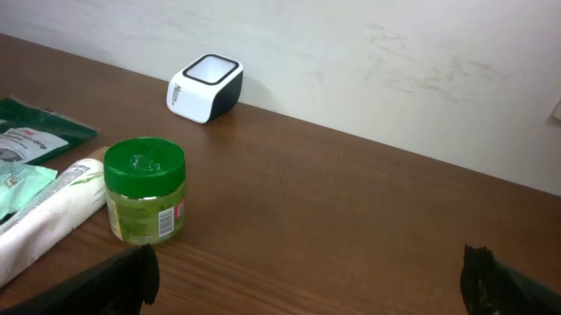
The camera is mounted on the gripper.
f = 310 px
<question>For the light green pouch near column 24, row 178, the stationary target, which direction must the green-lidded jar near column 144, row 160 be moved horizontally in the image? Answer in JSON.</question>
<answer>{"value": "left"}</answer>
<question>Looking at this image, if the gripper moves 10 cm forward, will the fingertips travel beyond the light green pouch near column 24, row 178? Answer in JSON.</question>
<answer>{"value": false}</answer>
